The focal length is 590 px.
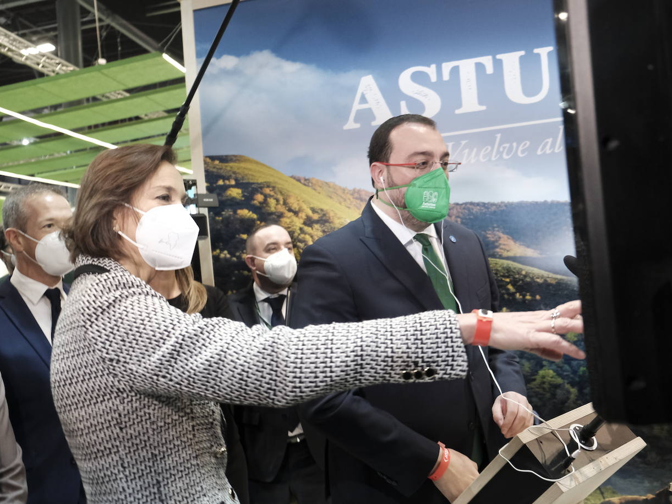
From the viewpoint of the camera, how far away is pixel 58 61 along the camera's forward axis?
7.84 metres

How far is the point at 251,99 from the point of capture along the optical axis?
324cm

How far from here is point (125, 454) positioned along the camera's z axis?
1.12m

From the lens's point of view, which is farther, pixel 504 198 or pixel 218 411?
pixel 504 198

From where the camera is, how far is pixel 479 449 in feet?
5.94

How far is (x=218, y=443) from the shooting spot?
49.9 inches

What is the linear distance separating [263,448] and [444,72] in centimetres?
208

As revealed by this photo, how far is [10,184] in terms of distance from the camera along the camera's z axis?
11.8 meters

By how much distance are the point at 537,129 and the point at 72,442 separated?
8.35ft

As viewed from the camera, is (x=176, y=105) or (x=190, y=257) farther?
(x=176, y=105)

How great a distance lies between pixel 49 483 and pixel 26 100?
5297 mm

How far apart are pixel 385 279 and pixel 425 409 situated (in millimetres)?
386

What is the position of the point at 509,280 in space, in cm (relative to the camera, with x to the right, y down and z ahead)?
(88, 14, 304)

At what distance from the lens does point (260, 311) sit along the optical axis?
10.9ft

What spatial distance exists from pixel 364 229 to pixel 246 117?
5.40ft

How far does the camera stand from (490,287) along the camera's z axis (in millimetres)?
2036

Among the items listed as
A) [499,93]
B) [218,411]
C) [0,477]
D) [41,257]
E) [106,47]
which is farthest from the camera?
[106,47]

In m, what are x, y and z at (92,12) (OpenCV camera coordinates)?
(-3.60, -3.54, 8.70)

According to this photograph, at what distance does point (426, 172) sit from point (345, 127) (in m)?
1.33

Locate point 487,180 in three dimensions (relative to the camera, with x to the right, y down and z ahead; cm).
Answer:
(76, -36, 301)

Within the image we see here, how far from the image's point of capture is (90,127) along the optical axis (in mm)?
10111

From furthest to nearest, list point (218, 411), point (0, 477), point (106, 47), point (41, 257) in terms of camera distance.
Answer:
point (106, 47)
point (41, 257)
point (0, 477)
point (218, 411)
